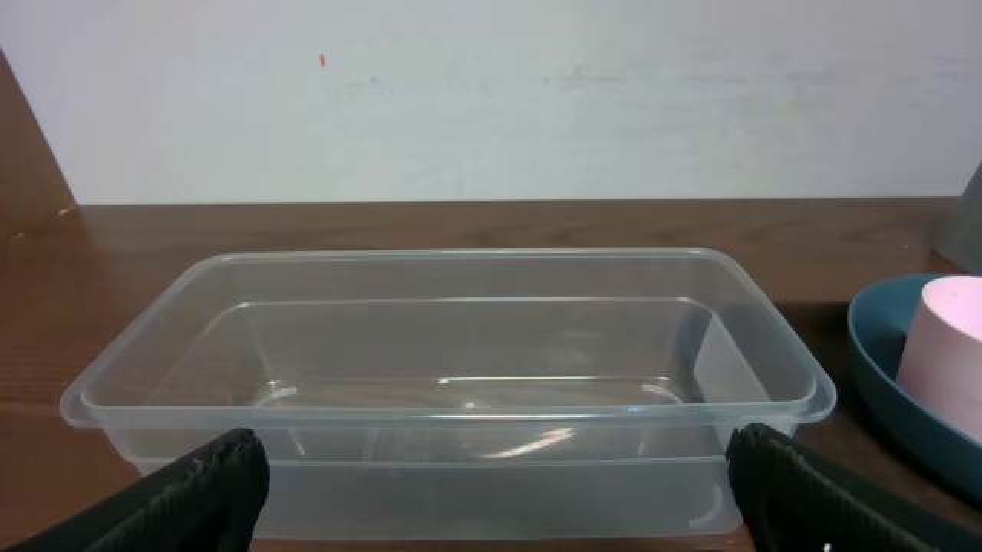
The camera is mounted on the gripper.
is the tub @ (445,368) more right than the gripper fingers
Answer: Nope
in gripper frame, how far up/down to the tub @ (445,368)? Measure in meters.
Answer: down 0.134
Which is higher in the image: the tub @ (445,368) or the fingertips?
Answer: The tub @ (445,368)
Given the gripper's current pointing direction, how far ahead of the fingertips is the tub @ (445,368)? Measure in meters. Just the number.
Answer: 0.208
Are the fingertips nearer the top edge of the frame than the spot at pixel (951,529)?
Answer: Yep
